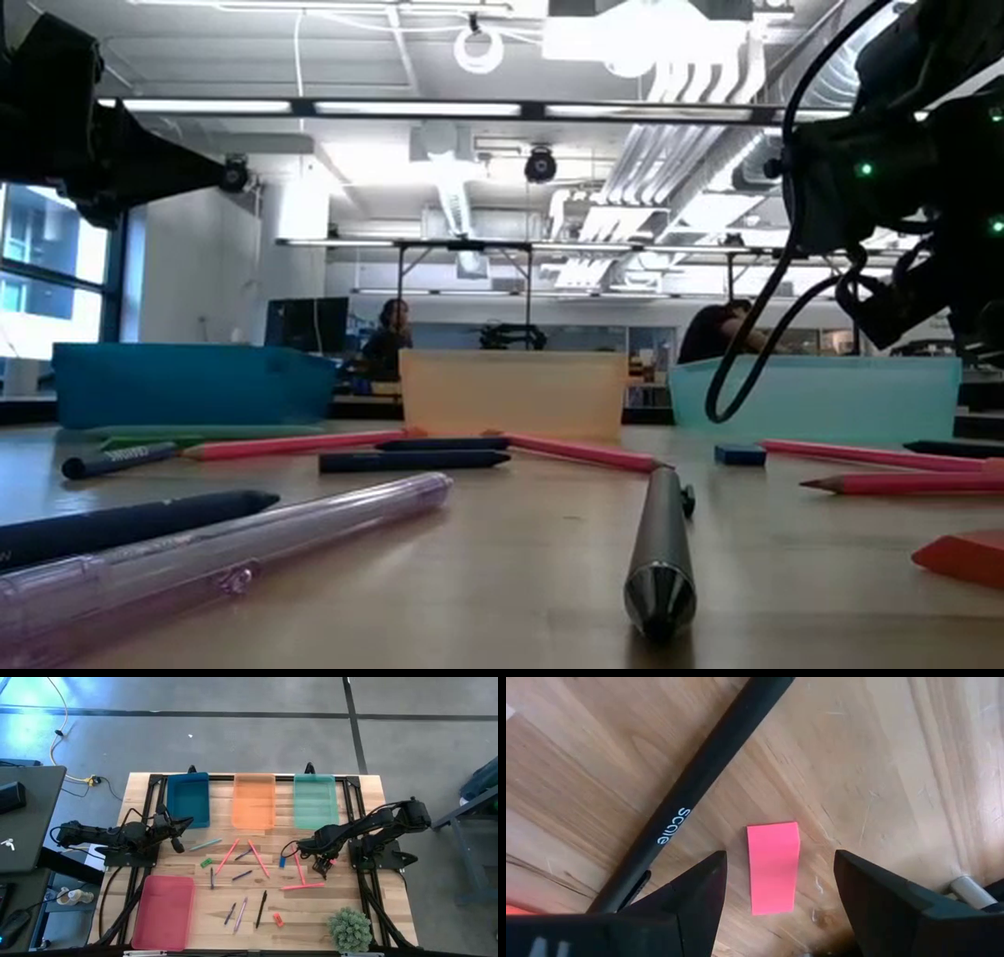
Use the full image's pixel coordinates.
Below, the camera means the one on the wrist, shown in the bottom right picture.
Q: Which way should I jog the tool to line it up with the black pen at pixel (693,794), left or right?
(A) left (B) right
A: (A) left
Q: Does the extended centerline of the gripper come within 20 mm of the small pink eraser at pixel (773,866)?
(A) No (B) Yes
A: (B) Yes
